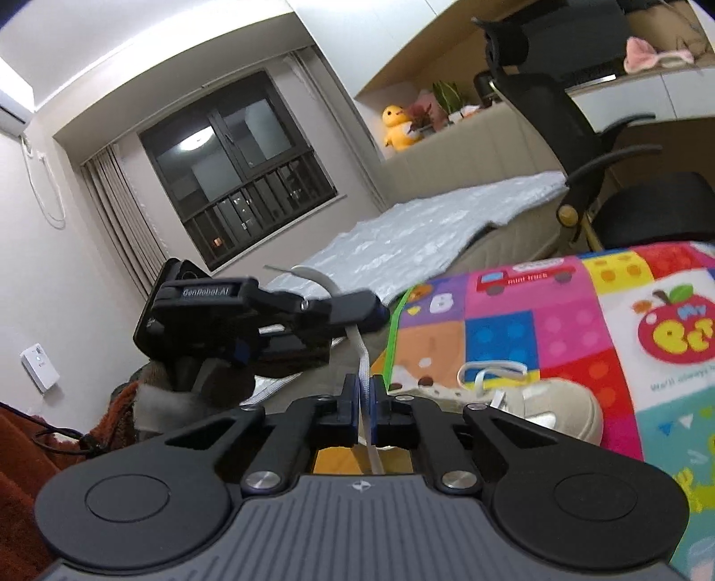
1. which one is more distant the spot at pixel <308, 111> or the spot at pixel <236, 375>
The spot at pixel <308, 111>.
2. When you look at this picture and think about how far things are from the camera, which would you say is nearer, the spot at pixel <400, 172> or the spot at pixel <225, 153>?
The spot at pixel <400, 172>.
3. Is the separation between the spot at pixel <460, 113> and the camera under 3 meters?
Yes.
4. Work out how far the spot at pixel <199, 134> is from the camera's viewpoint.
About 2.47 meters.
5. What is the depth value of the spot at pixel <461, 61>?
About 1.62 meters.
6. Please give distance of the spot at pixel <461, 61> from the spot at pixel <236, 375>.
About 2.24 meters.
